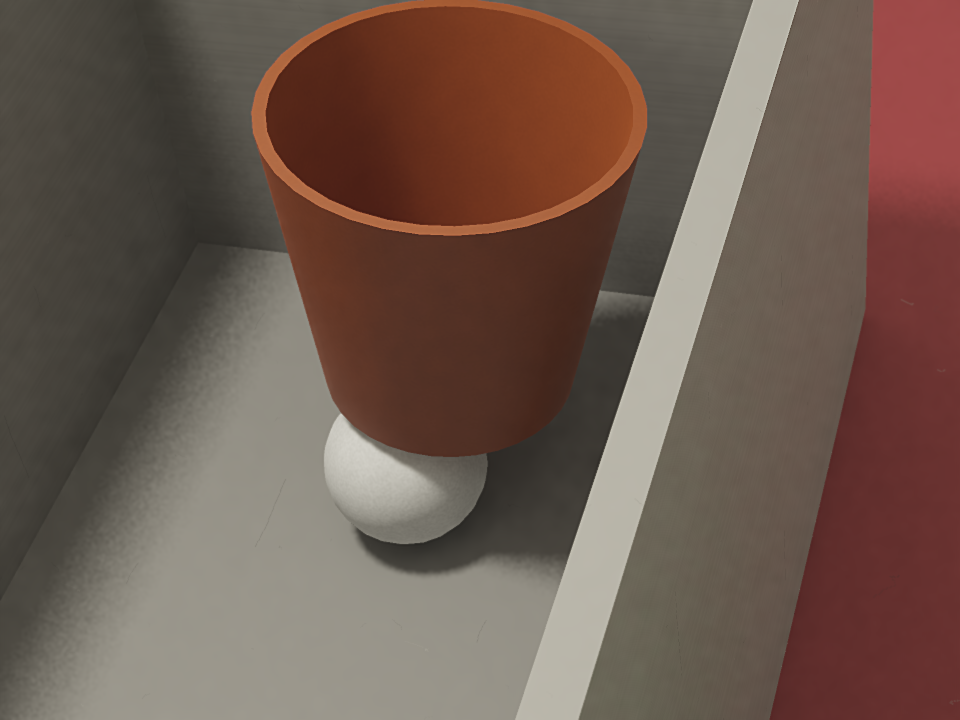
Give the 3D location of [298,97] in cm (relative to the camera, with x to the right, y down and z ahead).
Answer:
(-4.1, -5.9, 48.0)

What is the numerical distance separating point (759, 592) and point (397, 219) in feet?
0.455

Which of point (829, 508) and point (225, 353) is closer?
point (829, 508)

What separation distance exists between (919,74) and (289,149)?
9.64 inches

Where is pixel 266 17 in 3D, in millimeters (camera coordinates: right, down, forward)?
(-55, -88, 547)

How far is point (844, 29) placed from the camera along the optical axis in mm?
456

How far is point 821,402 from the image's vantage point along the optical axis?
1.646ft

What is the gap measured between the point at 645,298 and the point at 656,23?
0.303 ft

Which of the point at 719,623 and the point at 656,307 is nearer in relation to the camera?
the point at 656,307

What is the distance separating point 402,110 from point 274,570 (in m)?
0.118

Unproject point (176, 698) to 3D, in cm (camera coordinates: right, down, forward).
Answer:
(-7.2, 8.0, 50.1)

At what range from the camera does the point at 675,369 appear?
326mm

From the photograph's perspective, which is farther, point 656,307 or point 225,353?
point 225,353

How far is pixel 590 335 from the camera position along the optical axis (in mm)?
571

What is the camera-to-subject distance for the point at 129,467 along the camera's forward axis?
0.555m

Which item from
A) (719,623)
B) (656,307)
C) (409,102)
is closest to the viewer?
(656,307)

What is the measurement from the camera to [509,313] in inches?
17.88

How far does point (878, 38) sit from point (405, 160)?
0.692 ft

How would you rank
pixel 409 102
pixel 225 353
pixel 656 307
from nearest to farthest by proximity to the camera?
pixel 656 307
pixel 409 102
pixel 225 353

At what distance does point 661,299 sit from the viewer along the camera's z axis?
33.7cm

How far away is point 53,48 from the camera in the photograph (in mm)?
519

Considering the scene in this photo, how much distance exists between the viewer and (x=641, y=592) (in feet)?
1.029

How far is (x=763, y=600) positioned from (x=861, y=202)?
0.128 m
